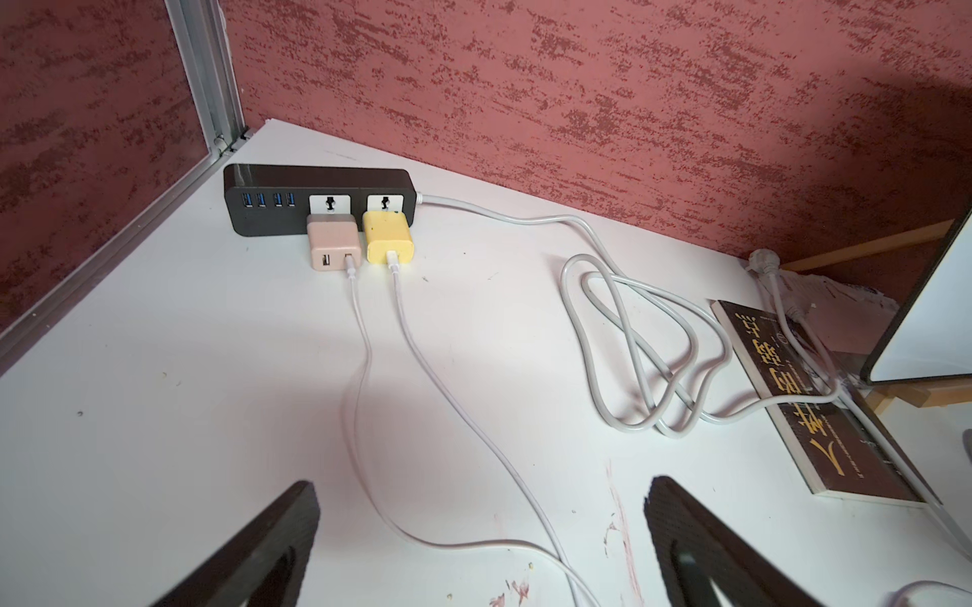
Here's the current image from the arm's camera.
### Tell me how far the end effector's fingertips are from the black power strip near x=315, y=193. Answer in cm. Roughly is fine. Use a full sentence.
The gap between the jaw tips and the black power strip near x=315, y=193 is about 28 centimetres.

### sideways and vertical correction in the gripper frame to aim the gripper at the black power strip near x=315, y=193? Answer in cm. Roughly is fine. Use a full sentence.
Aligning the claw with the black power strip near x=315, y=193 in the end effector's frame takes 14 centimetres to the left and 3 centimetres up.

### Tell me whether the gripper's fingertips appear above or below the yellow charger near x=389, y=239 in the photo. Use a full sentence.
In the photo, the gripper's fingertips are below the yellow charger near x=389, y=239.

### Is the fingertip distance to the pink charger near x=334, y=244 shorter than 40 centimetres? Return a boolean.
True

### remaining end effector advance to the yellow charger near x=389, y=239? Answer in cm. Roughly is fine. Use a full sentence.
Looking down the gripper's axis, the fingertips are behind the yellow charger near x=389, y=239 by 24 centimetres.

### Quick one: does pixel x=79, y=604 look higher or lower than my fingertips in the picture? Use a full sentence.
In the picture, pixel x=79, y=604 appears lower than the fingertips.

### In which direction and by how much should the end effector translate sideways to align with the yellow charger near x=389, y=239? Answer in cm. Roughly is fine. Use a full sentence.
Taken left-right from the claw, the yellow charger near x=389, y=239 is located 8 centimetres to the left.

